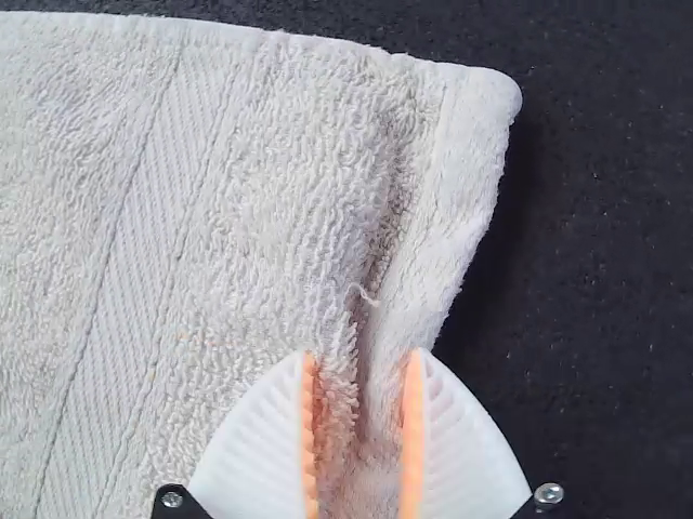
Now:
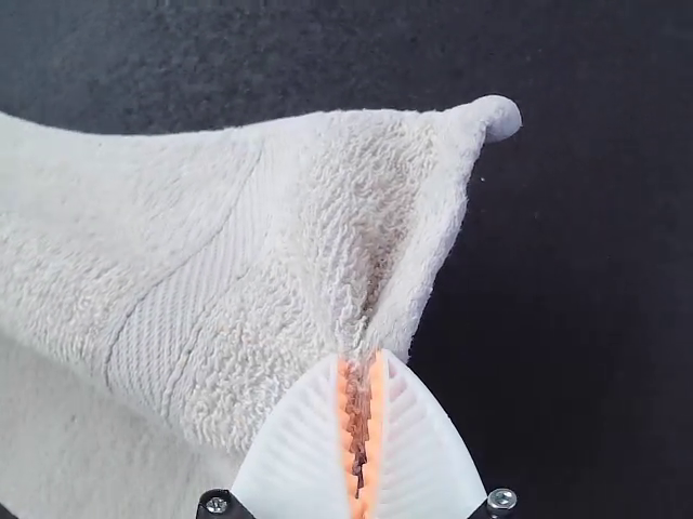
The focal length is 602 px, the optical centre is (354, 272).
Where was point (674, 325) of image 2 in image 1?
out of view
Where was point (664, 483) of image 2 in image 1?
out of view
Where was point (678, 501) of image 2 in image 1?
out of view
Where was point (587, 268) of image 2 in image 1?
out of view
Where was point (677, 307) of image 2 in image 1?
out of view
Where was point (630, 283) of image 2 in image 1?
out of view
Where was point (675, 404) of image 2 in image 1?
out of view
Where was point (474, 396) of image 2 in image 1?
out of view
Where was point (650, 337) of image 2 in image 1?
out of view
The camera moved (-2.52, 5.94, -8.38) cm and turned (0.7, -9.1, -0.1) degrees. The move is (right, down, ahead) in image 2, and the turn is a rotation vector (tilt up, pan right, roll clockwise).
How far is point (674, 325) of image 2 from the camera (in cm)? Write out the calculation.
Match in image 1: out of view, so can't triangulate
Depth by eye ≈ 17.1 cm
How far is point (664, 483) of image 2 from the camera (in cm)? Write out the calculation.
Match in image 1: out of view, so can't triangulate
Depth by eye ≈ 15.8 cm
